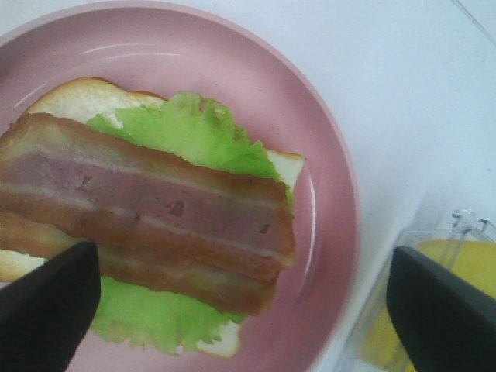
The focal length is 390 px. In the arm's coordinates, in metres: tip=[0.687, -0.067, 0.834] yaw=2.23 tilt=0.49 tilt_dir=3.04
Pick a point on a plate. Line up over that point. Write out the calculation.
Plate: at (160, 48)
Going straight down, the gripper lands at: (197, 236)
Offset right in the picture ≈ -0.012 m
Offset up in the picture ≈ 0.092 m
Picture right, in the arm's axes = (cos(yaw), sin(yaw)) = (cos(2.23), sin(2.23)) = (-0.612, 0.790)
Picture up, in the arm's axes = (-sin(yaw), cos(yaw)) = (-0.790, -0.612)
Move = offset right · picture right + offset up · picture up = -0.012 · (-0.612, 0.790) + 0.092 · (-0.790, -0.612) = (-0.065, -0.066) m
Target = tip + move = (0.687, -0.067) + (-0.065, -0.066) = (0.622, -0.133) m
Length of the move = √((-0.065)² + (-0.066)²) = 0.093 m
Lined up to begin with (within 0.02 m)? 0.093 ≥ 0.02, so no
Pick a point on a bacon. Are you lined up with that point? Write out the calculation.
Bacon: at (184, 224)
Going straight down, the gripper lands at: (197, 236)
Offset right in the picture ≈ -0.006 m
Offset up in the picture ≈ 0.006 m
Picture right, in the arm's axes = (cos(yaw), sin(yaw)) = (cos(2.23), sin(2.23)) = (-0.612, 0.790)
Picture up, in the arm's axes = (-sin(yaw), cos(yaw)) = (-0.790, -0.612)
Move = offset right · picture right + offset up · picture up = -0.006 · (-0.612, 0.790) + 0.006 · (-0.790, -0.612) = (-0.001, -0.008) m
Target = tip + move = (0.687, -0.067) + (-0.001, -0.008) = (0.686, -0.075) m
Length of the move = √((-0.001)² + (-0.008)²) = 0.008 m
Lined up (within 0.02 m)? 0.008 < 0.02, so yes
